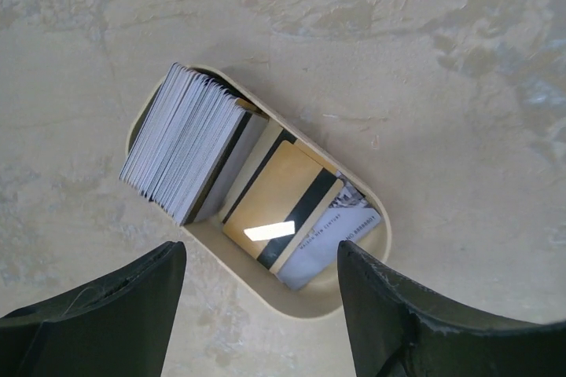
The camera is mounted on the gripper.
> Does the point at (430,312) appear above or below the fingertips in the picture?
below
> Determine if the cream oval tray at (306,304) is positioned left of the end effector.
no
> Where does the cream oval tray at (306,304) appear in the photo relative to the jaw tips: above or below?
below
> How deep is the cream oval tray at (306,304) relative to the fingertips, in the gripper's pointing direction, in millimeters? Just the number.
20
